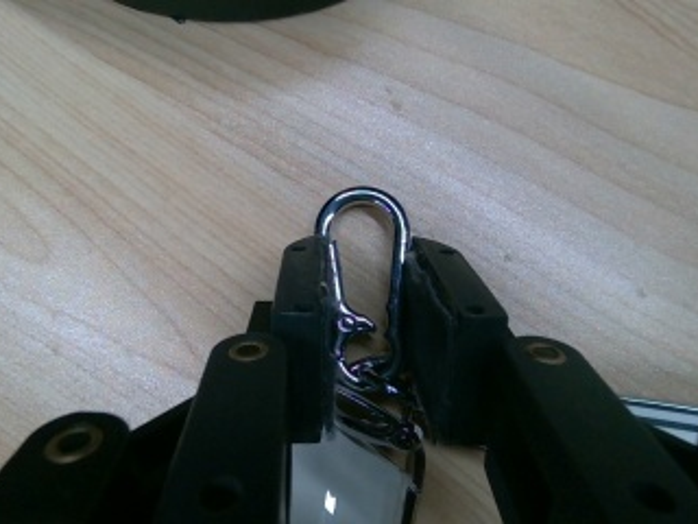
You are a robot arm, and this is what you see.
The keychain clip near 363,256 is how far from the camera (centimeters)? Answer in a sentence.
Measured from the camera, the keychain clip near 363,256 is 10.3 centimeters away.
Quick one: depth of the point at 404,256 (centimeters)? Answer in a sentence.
From the viewpoint of this photo, the point at 404,256 is 10.2 centimeters away.
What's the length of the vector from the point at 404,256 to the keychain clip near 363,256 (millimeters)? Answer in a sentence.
The segment joining the point at 404,256 and the keychain clip near 363,256 has a length of 9 millimeters.
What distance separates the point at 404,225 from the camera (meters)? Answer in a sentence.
The point at 404,225 lies at roughly 0.111 meters from the camera.
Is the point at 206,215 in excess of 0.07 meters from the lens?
yep
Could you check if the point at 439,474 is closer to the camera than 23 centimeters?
yep
